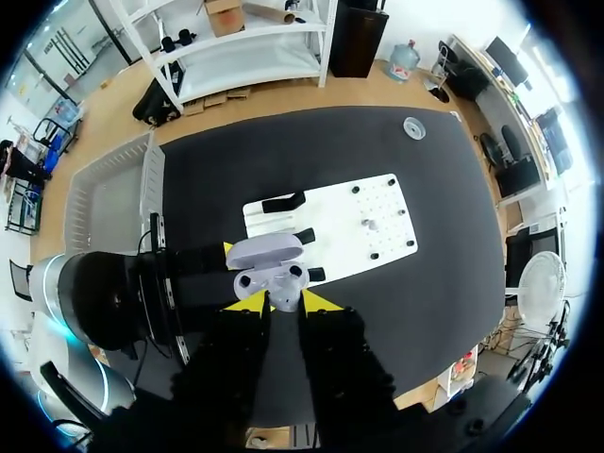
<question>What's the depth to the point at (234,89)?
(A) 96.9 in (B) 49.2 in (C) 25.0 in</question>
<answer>B</answer>
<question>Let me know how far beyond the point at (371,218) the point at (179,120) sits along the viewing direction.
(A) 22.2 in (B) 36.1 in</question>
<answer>B</answer>
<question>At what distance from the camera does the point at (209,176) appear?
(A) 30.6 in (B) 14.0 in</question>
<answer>B</answer>
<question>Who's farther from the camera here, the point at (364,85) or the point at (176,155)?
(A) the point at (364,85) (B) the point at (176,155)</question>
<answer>A</answer>
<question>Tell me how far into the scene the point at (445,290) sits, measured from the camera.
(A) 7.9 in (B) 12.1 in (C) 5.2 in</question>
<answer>B</answer>
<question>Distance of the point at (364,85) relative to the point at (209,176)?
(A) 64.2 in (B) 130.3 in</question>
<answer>A</answer>
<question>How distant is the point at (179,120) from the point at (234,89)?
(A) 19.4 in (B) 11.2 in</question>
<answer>A</answer>
